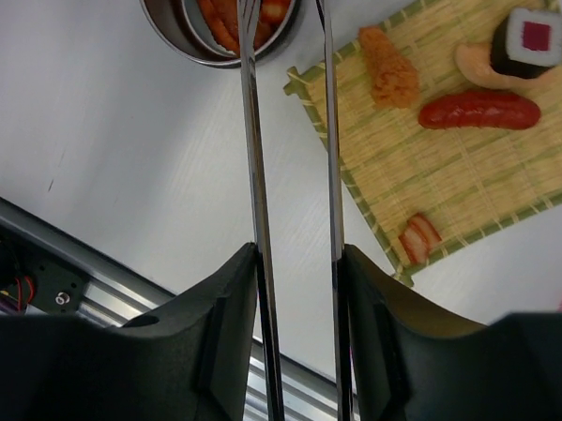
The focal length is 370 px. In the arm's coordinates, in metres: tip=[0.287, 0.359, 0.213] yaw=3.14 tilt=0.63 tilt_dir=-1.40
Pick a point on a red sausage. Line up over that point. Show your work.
Red sausage: pixel (472, 109)
Going straight down, the gripper lands at: (329, 172)
Gap right in the image ≈ 0.115 m
Gap up in the image ≈ 0.056 m
Image right, in the arm's axes = (cos(yaw), sin(yaw)) = (cos(3.14), sin(3.14)) = (-1.000, 0.002)
Image up, in the arm's axes = (-sin(yaw), cos(yaw)) = (-0.002, -1.000)
Move = gap right × image right + gap up × image up = 0.115 × (-1.000, 0.002) + 0.056 × (-0.002, -1.000) = (-0.115, -0.056) m
New position = tip + move = (0.287, 0.359) + (-0.115, -0.056) = (0.172, 0.303) m
Length of the move = √((-0.115)² + (-0.056)²) = 0.128 m
Lined up to begin with (within 0.02 m)? 0.128 ≥ 0.02, so no
